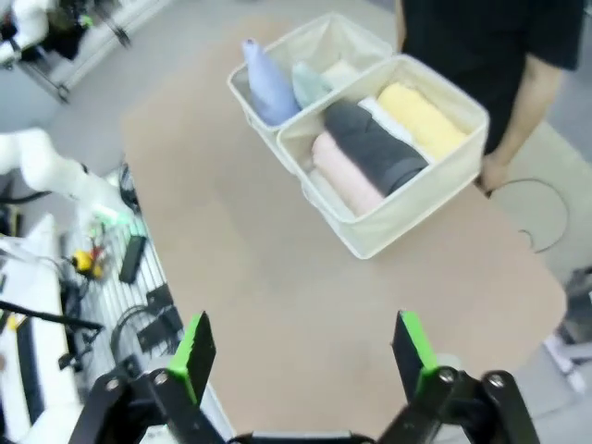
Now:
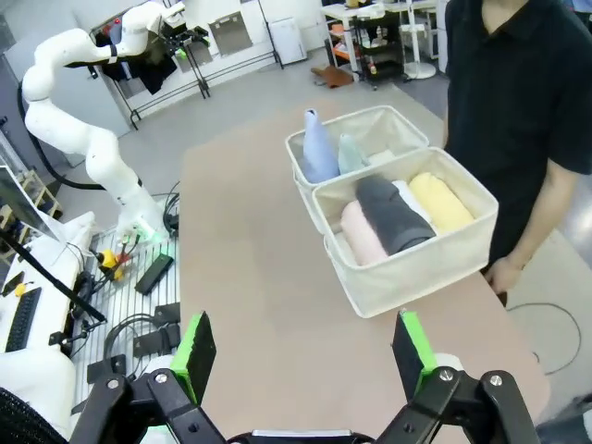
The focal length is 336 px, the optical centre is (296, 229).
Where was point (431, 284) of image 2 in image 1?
[428, 209]
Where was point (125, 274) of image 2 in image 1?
[104, 267]
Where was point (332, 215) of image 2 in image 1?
[302, 153]
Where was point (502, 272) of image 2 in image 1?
[490, 170]
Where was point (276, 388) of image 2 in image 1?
[298, 356]
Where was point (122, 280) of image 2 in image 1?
[104, 275]
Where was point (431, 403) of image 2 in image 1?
on the gripper
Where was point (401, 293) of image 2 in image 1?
[401, 227]
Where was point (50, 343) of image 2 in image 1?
[61, 368]
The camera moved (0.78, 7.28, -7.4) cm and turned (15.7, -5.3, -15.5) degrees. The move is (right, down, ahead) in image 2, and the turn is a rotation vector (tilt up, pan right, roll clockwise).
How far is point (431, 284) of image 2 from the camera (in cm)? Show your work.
Match in image 1: (428, 209)
Lens distortion: too large to triangulate
Depth ~ 55.5 cm
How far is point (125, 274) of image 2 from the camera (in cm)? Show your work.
Match in image 1: (104, 267)
Lens distortion: too large to triangulate
Depth ~ 104.6 cm
